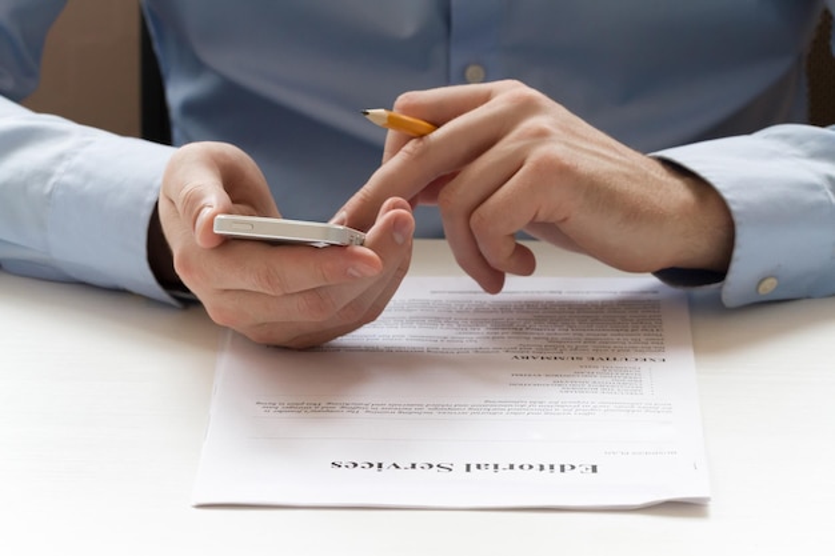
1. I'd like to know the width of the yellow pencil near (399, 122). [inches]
0.3 in.
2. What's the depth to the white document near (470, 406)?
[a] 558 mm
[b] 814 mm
[b] 814 mm
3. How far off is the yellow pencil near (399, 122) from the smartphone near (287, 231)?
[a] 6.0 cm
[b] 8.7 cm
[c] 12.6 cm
[c] 12.6 cm
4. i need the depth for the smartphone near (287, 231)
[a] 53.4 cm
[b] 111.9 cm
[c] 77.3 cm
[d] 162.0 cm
[c] 77.3 cm
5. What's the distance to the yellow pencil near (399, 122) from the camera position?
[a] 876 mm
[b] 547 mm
[a] 876 mm
